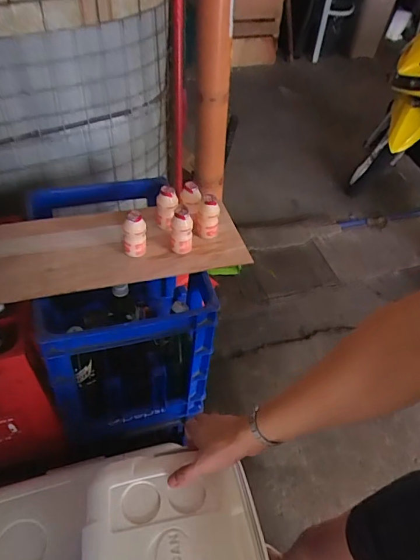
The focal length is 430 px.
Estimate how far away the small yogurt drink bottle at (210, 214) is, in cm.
81.4
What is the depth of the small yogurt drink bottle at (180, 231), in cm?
78.3
